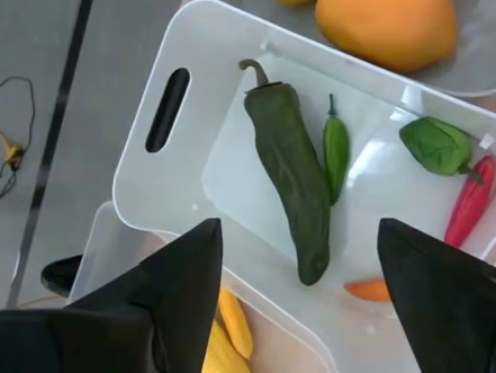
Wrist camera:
Swiping on a touchscreen showing this image from the red-orange carrot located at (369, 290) straight over to the red chili located at (479, 187), would the swipe go right or left? Right.
From the camera's view, would pushing the dark green pepper located at (283, 147) on its right side make it slide toward the red-orange carrot? No.
To lose sight of the red chili located at (479, 187) as quickly as possible by panning, which way should the camera go, right or left? Left.
